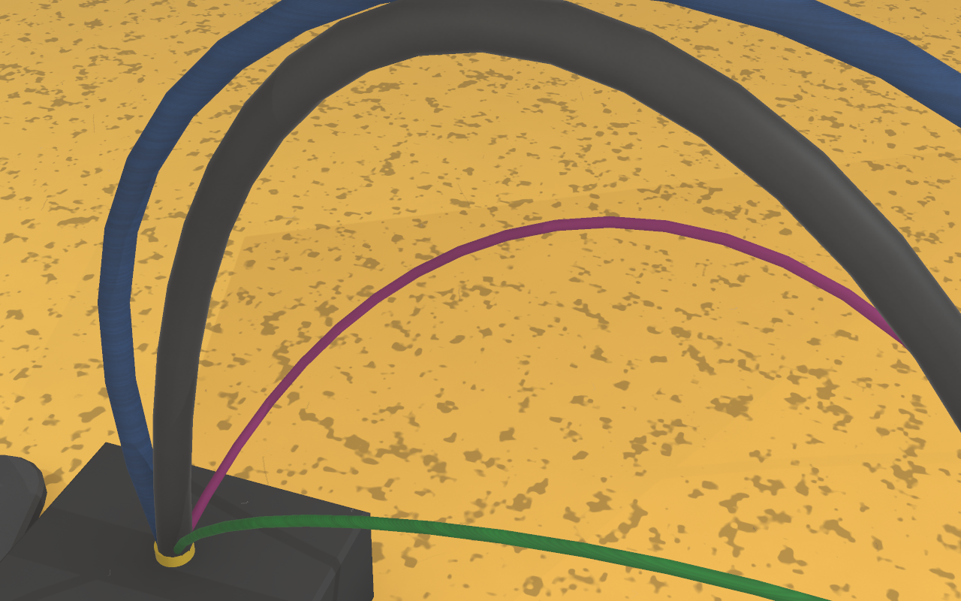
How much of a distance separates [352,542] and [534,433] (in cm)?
15.4

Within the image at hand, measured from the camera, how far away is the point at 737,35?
100.1cm

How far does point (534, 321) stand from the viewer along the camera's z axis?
660 mm

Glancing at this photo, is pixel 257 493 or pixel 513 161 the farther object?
pixel 513 161

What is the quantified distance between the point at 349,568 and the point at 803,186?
0.919 feet

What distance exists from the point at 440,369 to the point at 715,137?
1.316 feet

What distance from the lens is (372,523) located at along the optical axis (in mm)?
305

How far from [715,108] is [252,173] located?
129 millimetres

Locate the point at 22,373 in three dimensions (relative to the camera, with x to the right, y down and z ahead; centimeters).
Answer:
(-23.9, 3.8, 61.2)

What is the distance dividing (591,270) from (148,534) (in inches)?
13.27

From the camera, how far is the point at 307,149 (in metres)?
0.817

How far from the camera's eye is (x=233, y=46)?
0.330 meters

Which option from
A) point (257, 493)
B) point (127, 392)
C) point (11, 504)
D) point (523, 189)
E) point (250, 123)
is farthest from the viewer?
point (523, 189)

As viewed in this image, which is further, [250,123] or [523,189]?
[523,189]

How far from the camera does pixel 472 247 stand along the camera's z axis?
409 millimetres

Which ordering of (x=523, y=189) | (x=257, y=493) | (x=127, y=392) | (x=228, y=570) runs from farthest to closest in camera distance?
(x=523, y=189), (x=257, y=493), (x=228, y=570), (x=127, y=392)

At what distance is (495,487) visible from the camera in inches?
21.76

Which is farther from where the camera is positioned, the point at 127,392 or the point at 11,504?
the point at 11,504

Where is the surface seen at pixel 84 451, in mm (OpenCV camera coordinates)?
(-191, 73, 565)

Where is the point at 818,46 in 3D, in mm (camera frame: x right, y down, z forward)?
(80, -60, 278)

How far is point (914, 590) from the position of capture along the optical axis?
0.508m

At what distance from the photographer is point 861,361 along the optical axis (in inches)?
25.10

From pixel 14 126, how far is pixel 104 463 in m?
0.438
